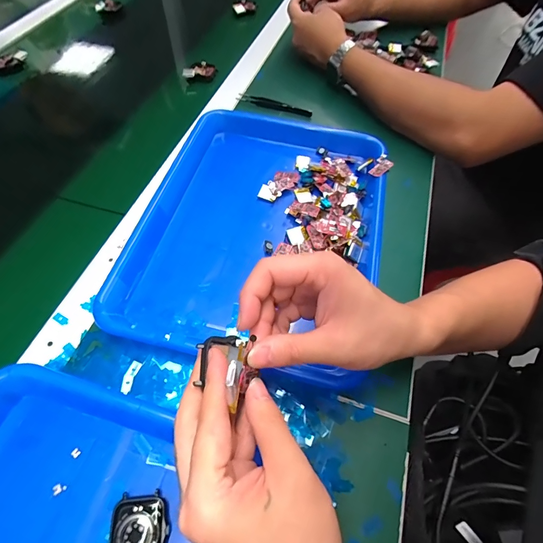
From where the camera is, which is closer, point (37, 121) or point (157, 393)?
point (157, 393)

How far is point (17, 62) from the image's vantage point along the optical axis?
1.820 feet

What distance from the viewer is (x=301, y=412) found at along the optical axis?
0.288m

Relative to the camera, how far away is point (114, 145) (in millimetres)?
1205

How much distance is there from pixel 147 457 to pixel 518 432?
35.3 cm

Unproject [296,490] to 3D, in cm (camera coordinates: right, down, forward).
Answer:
(1.3, 11.2, 17.3)

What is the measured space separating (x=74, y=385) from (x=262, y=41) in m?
0.649

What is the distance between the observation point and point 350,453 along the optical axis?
10.87 inches

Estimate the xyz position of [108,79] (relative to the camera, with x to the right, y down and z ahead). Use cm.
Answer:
(-54.0, -63.5, 112.9)

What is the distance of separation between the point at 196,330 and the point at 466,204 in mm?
548

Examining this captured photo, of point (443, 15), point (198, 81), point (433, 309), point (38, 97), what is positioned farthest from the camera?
point (38, 97)

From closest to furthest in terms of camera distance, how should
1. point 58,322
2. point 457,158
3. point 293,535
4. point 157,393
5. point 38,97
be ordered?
1. point 293,535
2. point 157,393
3. point 58,322
4. point 457,158
5. point 38,97

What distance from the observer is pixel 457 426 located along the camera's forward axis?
371 mm

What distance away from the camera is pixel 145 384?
0.967 feet

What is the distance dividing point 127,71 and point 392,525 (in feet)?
4.441

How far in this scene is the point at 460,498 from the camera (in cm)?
31.3

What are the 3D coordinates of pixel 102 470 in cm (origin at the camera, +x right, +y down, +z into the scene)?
(-12.9, 15.2, 25.9)

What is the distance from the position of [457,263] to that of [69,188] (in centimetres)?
125.3

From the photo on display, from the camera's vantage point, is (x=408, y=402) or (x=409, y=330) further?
(x=408, y=402)

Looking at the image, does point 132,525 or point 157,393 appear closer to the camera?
point 132,525

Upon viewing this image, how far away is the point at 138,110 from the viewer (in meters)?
1.218

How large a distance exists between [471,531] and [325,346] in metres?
0.271

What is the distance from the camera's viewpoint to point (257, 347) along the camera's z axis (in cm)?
21.9
